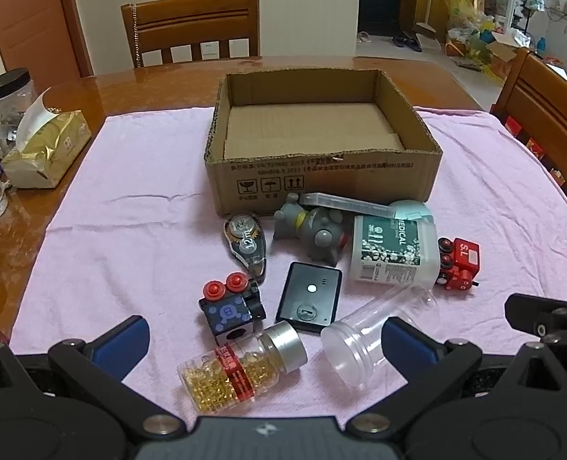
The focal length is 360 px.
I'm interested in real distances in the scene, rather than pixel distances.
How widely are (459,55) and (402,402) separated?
3.799m

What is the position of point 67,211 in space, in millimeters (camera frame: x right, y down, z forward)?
(-277, -25, 398)

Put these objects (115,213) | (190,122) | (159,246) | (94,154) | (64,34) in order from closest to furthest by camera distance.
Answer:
1. (159,246)
2. (115,213)
3. (94,154)
4. (190,122)
5. (64,34)

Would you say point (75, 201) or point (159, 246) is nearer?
point (159, 246)

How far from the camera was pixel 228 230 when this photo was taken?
1.209 ft

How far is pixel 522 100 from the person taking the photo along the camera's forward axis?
0.587 metres

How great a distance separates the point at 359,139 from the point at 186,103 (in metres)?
0.312

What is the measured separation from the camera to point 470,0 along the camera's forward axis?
113.76 inches

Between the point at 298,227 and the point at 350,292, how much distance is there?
0.080 metres

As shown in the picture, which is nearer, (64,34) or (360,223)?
(360,223)

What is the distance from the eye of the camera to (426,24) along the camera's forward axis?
10.389ft

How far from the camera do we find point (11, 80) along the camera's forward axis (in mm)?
409

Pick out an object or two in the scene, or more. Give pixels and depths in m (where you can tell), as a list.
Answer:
- clear jar [371, 338]
- pill bottle [241, 367]: 0.234 m

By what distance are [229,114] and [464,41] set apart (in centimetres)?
362.6

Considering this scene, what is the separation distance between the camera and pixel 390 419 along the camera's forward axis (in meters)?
0.061

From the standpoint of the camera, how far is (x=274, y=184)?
0.362 m

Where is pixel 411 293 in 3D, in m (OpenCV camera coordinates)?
(0.123, 0.060, 0.322)

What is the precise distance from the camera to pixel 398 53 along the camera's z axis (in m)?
2.907
